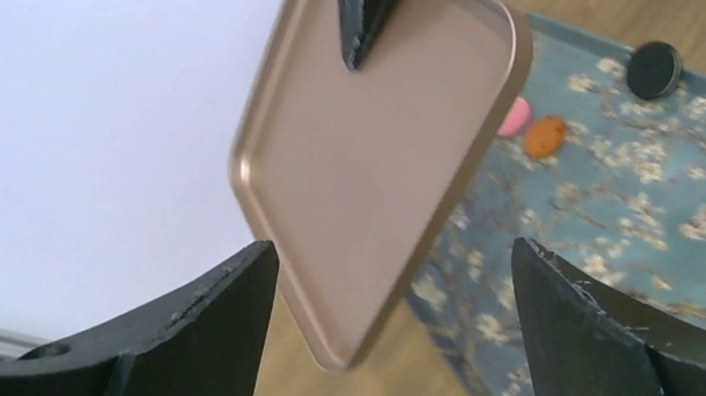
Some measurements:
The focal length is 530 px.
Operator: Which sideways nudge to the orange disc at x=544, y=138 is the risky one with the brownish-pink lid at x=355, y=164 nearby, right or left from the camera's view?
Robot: left
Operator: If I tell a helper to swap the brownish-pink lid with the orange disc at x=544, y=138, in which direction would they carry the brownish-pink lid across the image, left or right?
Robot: right
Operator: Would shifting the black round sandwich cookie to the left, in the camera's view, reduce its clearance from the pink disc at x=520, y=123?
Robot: yes
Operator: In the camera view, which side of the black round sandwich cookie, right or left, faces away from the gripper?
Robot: right
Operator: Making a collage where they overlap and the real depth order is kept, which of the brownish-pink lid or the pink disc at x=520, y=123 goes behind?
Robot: the pink disc
